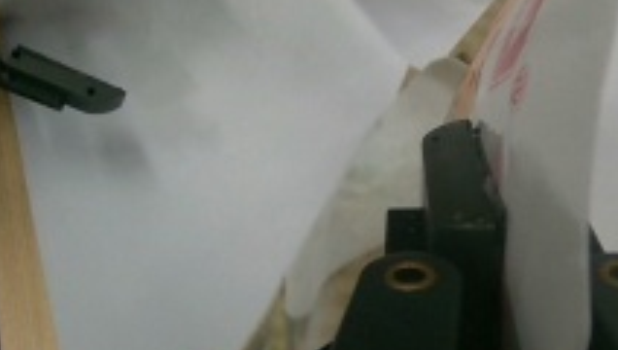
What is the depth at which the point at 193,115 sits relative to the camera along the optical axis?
0.287m

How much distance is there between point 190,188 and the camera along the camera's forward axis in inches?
10.61

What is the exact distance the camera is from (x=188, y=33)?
0.311 m

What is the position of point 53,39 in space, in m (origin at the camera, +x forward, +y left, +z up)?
(0.333, 0.123, 0.067)

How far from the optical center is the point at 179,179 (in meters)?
0.273

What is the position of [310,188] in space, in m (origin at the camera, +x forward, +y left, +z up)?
(0.253, -0.002, -0.005)

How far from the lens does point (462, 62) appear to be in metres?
0.258

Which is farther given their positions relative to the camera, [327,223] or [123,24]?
[123,24]

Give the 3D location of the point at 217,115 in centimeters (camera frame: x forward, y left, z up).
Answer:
(28.3, 3.8, 2.6)

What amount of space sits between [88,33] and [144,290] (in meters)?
0.143

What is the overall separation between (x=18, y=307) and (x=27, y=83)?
0.087m

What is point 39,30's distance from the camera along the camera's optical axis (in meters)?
0.340

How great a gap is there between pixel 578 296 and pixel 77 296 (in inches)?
9.01

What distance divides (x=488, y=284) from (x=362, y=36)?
0.701 feet

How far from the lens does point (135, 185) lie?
278 millimetres

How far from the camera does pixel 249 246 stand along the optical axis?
0.818ft

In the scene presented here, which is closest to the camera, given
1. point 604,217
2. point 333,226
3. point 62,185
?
point 604,217

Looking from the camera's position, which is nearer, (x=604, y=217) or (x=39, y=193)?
(x=604, y=217)

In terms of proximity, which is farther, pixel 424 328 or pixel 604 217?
pixel 604 217

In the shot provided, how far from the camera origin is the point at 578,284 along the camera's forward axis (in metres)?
0.067

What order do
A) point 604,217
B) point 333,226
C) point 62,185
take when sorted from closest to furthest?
point 604,217 < point 333,226 < point 62,185

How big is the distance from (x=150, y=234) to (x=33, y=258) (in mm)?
49

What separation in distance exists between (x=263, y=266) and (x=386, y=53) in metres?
0.104
